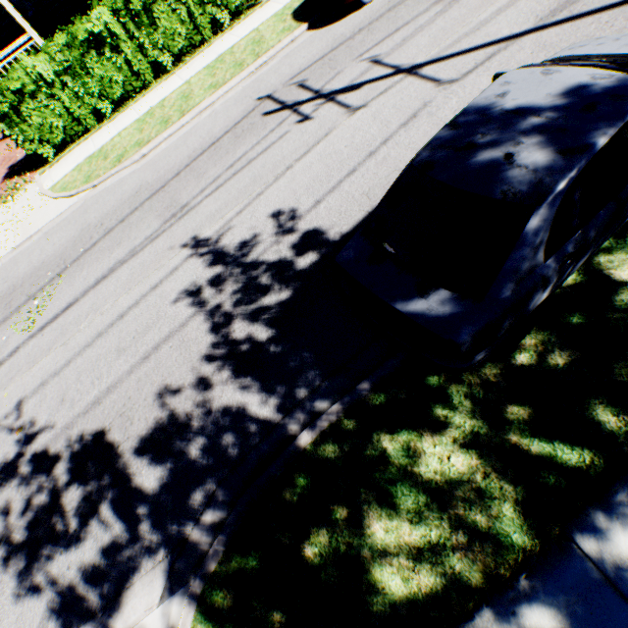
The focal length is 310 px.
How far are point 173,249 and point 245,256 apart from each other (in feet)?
5.97

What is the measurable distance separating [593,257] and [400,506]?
11.4 feet

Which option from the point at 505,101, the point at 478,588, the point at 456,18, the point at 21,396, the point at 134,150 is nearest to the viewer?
the point at 478,588

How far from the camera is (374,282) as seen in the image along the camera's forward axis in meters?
3.08

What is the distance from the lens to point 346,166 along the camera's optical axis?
18.9 feet

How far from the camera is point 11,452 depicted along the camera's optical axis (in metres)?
5.26

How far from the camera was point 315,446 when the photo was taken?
363 centimetres

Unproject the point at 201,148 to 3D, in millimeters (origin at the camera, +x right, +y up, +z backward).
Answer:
(-2788, 4103, -7793)

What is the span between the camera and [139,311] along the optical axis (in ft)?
19.0

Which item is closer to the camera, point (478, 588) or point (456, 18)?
point (478, 588)

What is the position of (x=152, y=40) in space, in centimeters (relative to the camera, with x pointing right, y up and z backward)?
(-512, 867, -996)

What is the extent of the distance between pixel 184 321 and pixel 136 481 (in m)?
2.41

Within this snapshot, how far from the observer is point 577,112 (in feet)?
8.56

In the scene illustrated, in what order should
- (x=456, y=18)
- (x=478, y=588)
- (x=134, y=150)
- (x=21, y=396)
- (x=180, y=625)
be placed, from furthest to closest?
(x=134, y=150)
(x=456, y=18)
(x=21, y=396)
(x=180, y=625)
(x=478, y=588)

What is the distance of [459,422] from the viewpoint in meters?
3.27

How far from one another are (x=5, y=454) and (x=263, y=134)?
7825 mm

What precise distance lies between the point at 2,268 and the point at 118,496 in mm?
7815

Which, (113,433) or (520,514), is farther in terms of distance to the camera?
(113,433)

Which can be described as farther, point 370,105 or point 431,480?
point 370,105

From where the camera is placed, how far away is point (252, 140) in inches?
283

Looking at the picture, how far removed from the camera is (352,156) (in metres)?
5.82

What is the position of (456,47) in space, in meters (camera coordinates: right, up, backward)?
(2.85, 5.31, -6.26)

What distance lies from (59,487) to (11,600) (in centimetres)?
130
